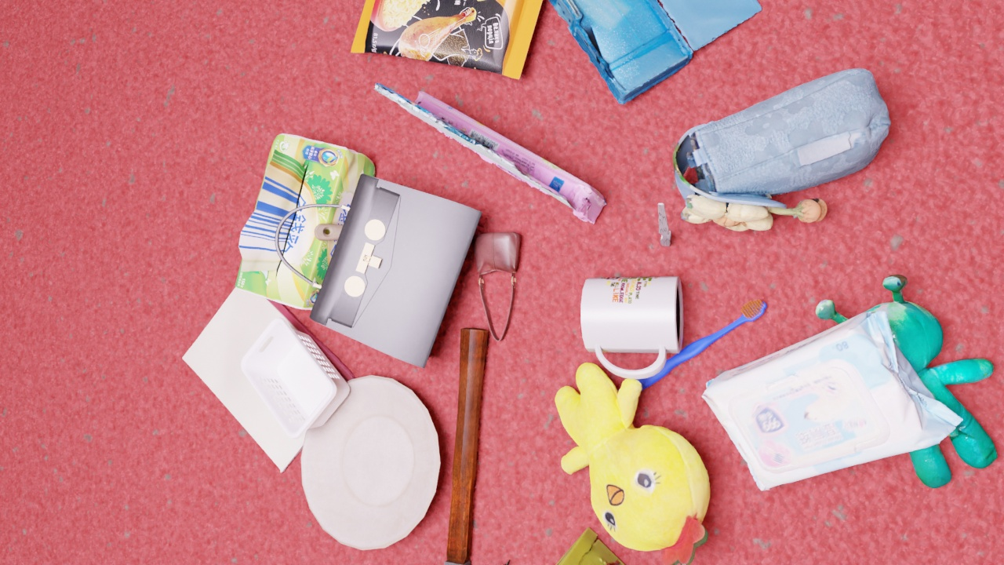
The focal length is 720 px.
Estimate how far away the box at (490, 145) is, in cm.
73.5
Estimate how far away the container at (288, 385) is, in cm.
83.2
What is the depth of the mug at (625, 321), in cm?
70.7
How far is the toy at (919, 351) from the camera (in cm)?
63.3
